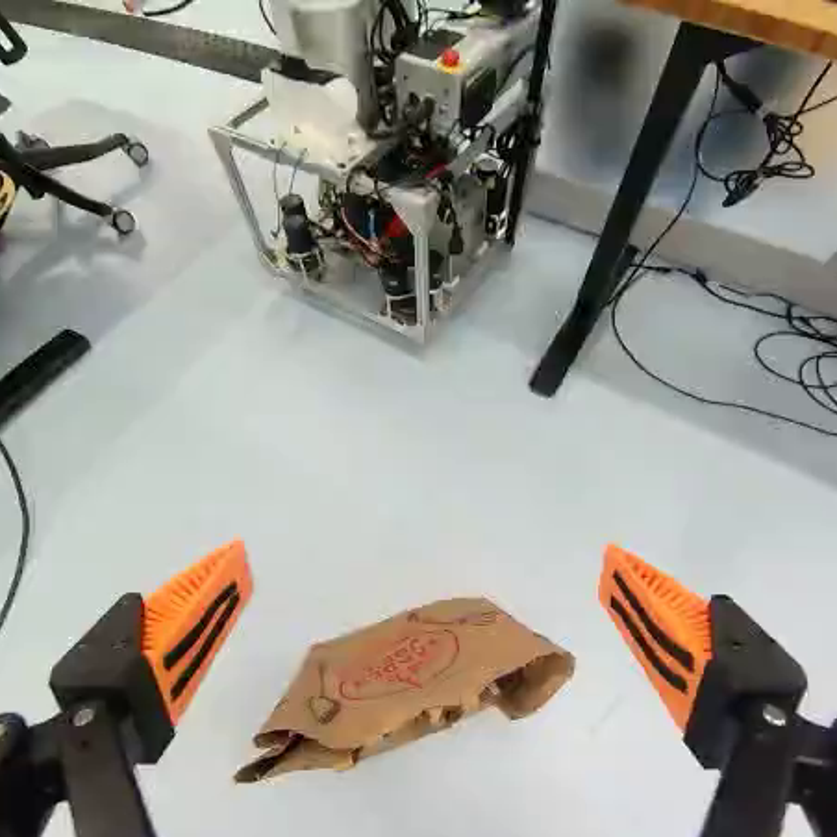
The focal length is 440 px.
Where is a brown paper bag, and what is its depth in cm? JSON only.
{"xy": [373, 689], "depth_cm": 57.8}
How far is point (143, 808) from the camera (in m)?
0.09
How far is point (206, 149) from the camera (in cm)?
153.7
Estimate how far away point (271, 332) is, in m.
1.14
